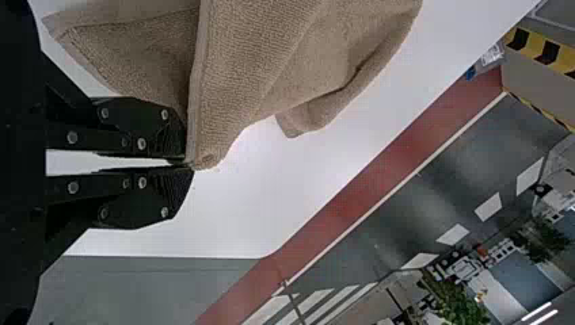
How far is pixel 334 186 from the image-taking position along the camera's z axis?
0.51 meters

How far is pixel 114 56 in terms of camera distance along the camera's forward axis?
196 millimetres

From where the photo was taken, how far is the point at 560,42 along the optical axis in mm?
1678

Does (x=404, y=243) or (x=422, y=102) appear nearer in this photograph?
(x=422, y=102)

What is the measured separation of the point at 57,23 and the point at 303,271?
11.211ft

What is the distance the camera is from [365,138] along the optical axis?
0.46m

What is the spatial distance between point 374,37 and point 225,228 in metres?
0.33

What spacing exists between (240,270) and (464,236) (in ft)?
21.90

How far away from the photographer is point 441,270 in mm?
7999

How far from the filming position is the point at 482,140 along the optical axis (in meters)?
3.19

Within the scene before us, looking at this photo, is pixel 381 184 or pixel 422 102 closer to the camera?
pixel 422 102

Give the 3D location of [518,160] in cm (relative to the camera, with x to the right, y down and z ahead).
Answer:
(354.9, -1.2, 456.5)

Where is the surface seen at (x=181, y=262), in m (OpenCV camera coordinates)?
(-0.739, 0.673, 1.955)

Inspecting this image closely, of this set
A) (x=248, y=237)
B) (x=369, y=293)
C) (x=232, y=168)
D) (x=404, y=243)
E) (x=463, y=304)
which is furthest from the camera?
(x=463, y=304)

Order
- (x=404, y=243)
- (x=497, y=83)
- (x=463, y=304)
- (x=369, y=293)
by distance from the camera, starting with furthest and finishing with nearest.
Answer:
(x=463, y=304)
(x=369, y=293)
(x=404, y=243)
(x=497, y=83)

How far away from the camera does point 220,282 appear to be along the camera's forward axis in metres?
2.48

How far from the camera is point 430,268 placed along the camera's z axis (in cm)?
797.6

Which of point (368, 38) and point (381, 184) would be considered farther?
point (381, 184)

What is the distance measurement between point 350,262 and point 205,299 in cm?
210.1

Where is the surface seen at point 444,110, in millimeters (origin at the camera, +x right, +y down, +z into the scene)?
(1204, -403, 2318)

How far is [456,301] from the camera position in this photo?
769.3cm

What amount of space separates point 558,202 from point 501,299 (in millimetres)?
5835
